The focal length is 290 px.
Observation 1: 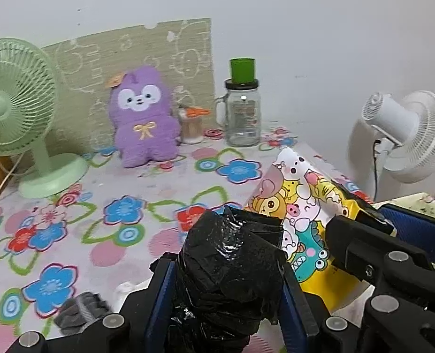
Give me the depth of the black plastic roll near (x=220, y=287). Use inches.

3.7

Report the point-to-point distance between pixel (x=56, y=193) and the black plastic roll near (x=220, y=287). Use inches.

20.9

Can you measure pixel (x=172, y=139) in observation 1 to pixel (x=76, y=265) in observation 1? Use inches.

12.9

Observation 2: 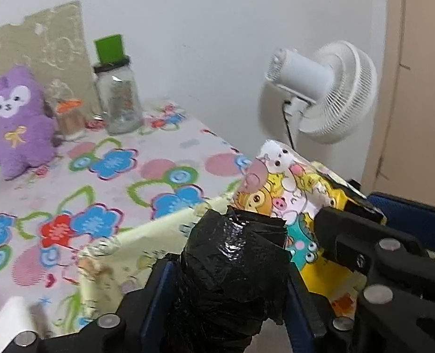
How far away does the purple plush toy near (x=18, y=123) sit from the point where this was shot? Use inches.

16.9

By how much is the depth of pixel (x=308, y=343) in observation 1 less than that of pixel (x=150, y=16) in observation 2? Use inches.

20.0

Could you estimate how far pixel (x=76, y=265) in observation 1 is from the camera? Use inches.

13.6

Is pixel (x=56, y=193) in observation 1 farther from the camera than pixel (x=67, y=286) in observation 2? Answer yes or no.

Yes.

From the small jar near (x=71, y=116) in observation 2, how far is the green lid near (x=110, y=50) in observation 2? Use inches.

6.2

